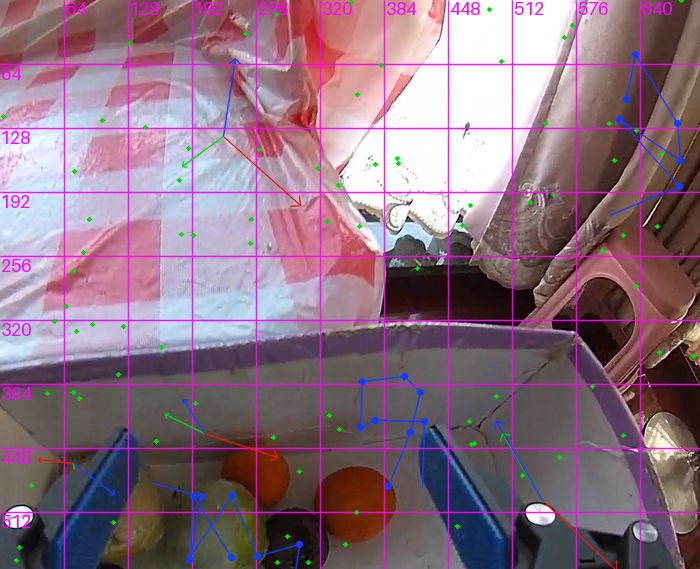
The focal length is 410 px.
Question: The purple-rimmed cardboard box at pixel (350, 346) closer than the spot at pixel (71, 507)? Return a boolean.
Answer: False

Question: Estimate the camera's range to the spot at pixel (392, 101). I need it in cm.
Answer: Roughly 33.2 centimetres.

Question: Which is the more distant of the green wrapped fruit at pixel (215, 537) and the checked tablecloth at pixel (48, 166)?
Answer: The checked tablecloth is further.

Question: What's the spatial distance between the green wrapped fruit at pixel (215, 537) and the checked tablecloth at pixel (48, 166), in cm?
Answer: About 25.3 centimetres.

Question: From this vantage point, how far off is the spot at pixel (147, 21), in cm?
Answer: Roughly 41.4 centimetres from the viewpoint.

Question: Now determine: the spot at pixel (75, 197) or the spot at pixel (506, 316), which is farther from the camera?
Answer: The spot at pixel (506, 316) sits farther back.

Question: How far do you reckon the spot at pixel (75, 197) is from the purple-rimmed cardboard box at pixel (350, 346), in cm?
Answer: It comes to 17.9 centimetres.

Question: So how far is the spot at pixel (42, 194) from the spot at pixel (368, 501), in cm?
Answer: About 26.2 centimetres, straight-line.

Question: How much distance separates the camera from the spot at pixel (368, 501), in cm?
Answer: Somewhere near 19.5 centimetres.

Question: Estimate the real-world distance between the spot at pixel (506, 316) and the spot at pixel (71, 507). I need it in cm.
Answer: Just about 125.5 centimetres.

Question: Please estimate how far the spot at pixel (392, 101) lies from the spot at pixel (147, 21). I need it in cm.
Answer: It comes to 36.0 centimetres.

